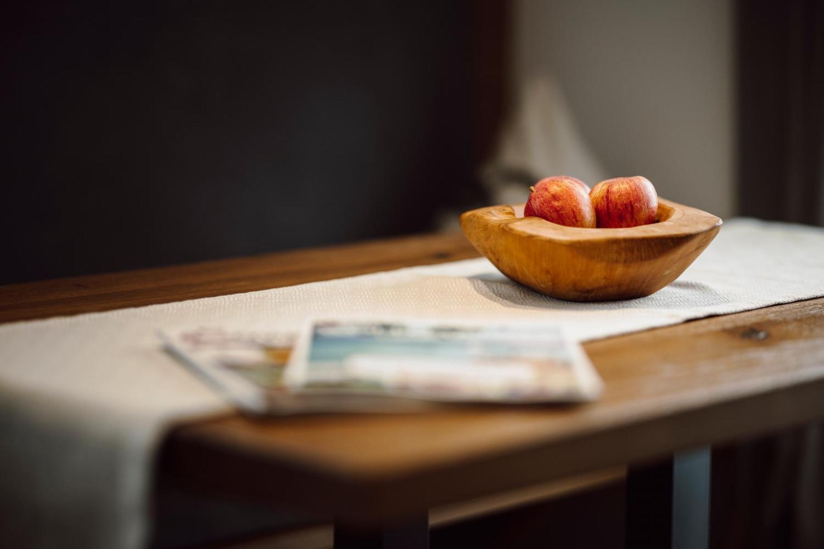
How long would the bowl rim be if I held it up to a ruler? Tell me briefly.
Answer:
0.27 m or so.
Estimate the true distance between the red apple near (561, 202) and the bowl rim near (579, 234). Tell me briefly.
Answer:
0.08 m or so.
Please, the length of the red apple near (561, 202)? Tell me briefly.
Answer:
I'd guess 0.07 m.
